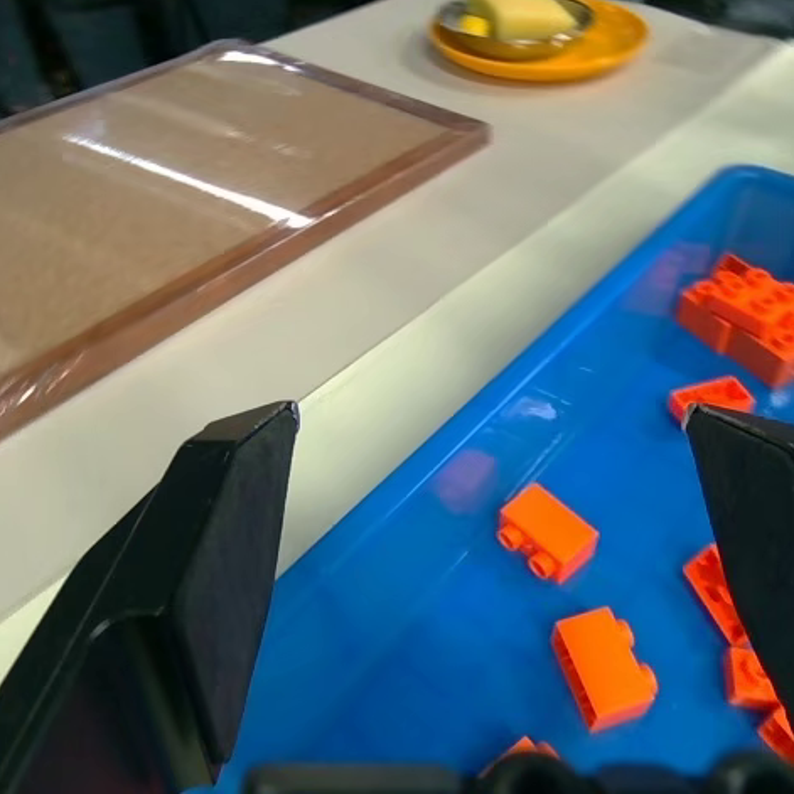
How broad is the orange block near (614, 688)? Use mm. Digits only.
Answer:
22
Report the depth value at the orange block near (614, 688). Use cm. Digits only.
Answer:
19.5
